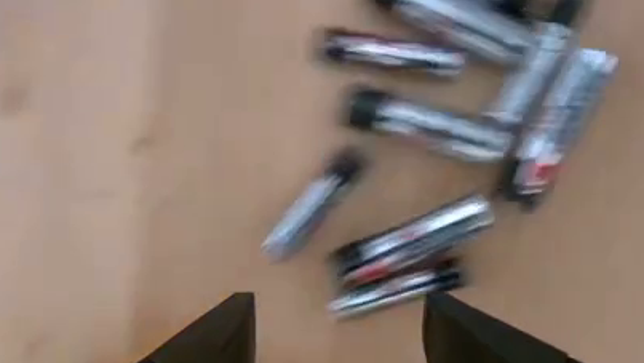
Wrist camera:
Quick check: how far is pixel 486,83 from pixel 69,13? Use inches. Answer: Approx. 5.6 in.
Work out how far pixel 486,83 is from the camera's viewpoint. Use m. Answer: Approx. 0.167 m.
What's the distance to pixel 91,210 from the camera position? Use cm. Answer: Approx. 18.0 cm.
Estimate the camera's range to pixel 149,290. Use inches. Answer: Approx. 7.0 in.
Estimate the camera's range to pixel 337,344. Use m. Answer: Approx. 0.172 m.
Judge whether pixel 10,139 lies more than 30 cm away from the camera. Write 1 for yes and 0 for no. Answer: 0
